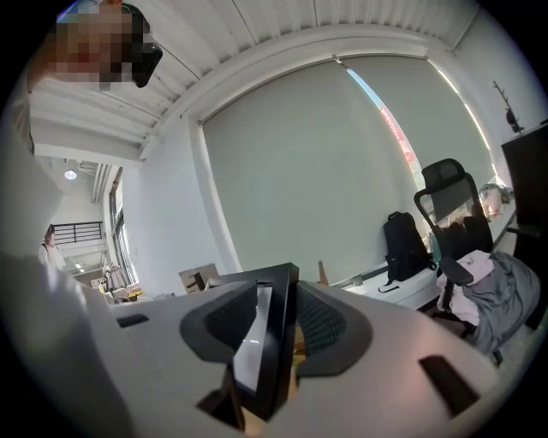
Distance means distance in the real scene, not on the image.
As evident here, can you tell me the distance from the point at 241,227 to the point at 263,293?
1099 millimetres

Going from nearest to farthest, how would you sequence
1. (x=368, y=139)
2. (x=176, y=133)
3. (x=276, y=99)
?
(x=368, y=139) < (x=276, y=99) < (x=176, y=133)

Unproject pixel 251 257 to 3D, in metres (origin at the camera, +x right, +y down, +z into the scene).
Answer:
(-0.223, 0.350, 1.143)

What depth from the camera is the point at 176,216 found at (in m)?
1.145

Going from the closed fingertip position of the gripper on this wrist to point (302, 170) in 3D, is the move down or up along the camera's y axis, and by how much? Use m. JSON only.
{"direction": "up", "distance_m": 0.457}

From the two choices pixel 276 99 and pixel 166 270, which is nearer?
pixel 276 99

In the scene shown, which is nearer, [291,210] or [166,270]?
[291,210]

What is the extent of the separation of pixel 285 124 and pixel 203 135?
1.024 meters

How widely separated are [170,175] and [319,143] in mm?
1578

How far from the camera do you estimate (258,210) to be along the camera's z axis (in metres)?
1.129

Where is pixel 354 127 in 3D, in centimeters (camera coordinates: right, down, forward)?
(69.7, -81.1, 90.7)

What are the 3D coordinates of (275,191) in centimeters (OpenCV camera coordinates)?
(-0.3, -23.7, 109.0)

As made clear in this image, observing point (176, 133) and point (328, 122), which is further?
point (176, 133)

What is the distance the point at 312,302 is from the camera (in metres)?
0.085

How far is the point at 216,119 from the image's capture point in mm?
1257

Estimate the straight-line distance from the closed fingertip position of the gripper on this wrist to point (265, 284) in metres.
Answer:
0.010

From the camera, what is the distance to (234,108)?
1190mm

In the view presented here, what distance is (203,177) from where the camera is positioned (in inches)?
44.50

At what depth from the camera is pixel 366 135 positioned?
88.5cm

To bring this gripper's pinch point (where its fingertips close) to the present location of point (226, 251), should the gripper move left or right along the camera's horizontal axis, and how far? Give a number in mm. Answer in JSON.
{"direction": "left", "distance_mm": 423}

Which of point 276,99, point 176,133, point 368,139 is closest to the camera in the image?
point 368,139

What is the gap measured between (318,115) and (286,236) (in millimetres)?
1158

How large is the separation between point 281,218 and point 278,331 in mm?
1001

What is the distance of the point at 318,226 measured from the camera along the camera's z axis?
3.324ft

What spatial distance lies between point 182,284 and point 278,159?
1638mm

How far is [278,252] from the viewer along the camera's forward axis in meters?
1.086

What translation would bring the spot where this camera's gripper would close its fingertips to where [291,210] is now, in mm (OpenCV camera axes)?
(138, -126, 954)
